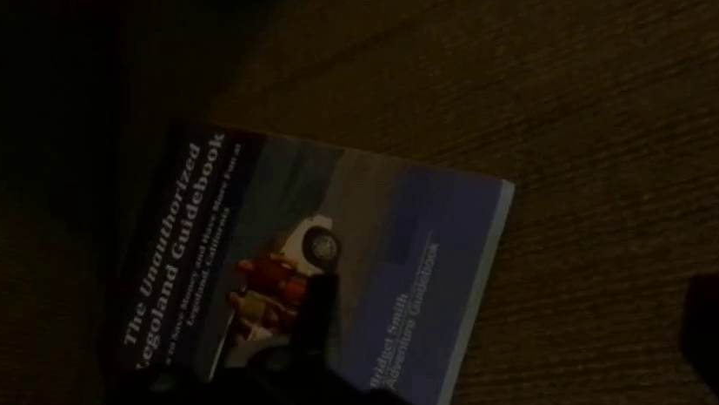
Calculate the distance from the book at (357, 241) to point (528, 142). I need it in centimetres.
8.8 centimetres
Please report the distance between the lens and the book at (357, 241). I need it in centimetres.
29.3 centimetres
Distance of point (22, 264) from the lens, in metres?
0.371 metres
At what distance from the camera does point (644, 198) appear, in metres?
0.228 metres
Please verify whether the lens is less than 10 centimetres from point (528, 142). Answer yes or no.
no
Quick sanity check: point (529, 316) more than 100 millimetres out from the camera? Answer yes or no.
yes
